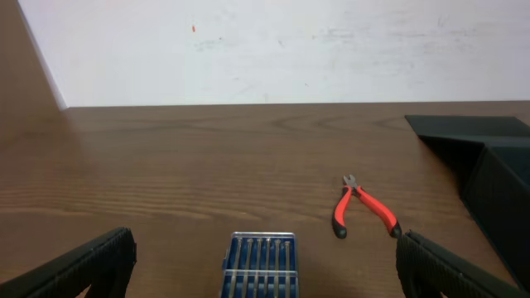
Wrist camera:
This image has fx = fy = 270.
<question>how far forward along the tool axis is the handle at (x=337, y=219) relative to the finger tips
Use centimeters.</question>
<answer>16.6 cm</answer>
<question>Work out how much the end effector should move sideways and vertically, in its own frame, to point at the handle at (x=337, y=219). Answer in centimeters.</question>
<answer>right by 7.9 cm / down by 13.2 cm</answer>
